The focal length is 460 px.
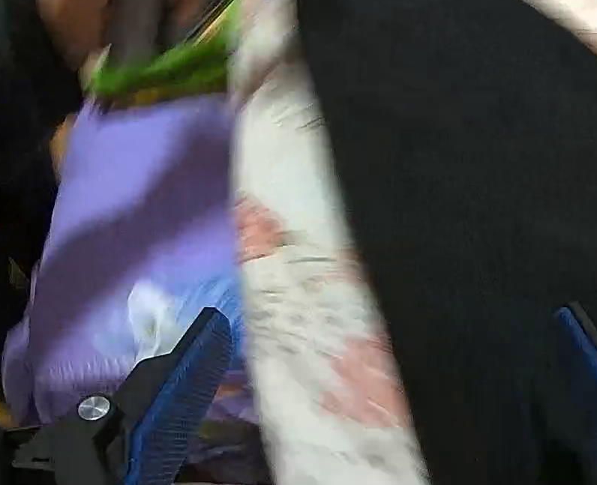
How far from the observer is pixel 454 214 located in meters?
0.184

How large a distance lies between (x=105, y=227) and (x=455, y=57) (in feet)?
0.911

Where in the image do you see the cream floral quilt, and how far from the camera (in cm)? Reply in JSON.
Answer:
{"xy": [309, 341], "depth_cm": 17.3}

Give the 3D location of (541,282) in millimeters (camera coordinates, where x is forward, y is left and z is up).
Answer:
(156, -90, -17)

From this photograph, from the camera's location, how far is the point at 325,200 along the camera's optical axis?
21.1 cm

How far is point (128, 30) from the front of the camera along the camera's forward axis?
0.215 m

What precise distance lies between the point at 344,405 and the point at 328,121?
0.470 feet

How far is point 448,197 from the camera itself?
0.189 m

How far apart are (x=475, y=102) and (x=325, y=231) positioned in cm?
10.7

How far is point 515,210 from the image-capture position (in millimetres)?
178

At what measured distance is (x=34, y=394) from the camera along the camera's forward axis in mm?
293

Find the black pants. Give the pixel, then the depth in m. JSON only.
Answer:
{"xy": [556, 184], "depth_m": 0.181}

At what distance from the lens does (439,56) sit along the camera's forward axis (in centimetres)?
24.8

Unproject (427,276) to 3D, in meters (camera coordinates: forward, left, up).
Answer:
(0.171, -0.049, -0.013)

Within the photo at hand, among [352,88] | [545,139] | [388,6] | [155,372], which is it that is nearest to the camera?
[155,372]

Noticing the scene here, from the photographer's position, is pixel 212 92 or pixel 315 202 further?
pixel 212 92

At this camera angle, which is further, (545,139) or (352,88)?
(352,88)

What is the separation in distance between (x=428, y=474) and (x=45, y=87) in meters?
0.244

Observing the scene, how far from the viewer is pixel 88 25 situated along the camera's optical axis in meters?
0.199
